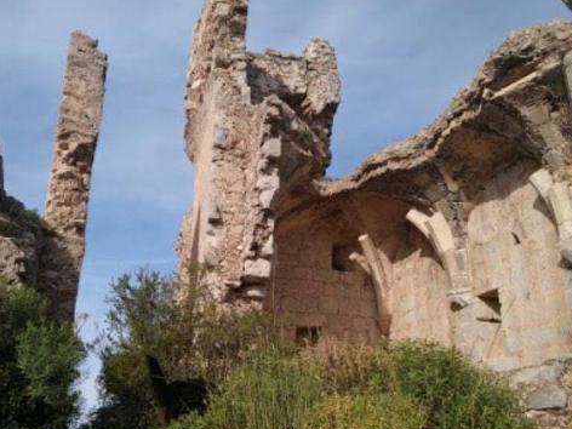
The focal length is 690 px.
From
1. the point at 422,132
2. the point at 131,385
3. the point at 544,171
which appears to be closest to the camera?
the point at 131,385

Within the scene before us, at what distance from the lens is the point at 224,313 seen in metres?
8.58

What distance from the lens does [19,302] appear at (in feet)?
23.5

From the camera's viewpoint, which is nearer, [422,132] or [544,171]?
[544,171]

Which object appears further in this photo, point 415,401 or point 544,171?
point 544,171

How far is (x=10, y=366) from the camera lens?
6.59 m

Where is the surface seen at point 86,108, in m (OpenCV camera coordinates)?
(-3.48, -1.85, 11.88)

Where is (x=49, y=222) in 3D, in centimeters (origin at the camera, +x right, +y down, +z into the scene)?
(-387, 13, 1108)

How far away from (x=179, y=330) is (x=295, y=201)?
16.5 feet

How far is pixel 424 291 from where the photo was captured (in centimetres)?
1262

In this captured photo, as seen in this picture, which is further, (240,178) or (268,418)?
(240,178)

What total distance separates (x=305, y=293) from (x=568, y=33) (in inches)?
259

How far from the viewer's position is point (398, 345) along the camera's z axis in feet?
23.5

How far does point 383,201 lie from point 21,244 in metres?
6.74

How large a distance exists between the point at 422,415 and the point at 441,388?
0.49 m

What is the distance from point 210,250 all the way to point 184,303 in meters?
1.64

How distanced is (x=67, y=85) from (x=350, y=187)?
5368 millimetres

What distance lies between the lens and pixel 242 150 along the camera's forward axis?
36.0ft

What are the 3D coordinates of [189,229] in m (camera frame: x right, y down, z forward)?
(-1.79, 0.28, 12.67)

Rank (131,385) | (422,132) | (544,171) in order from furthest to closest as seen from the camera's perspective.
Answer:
(422,132) → (544,171) → (131,385)

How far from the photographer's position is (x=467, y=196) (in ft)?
38.0

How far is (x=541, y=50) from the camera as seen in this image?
861 centimetres

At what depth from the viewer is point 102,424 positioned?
803 centimetres
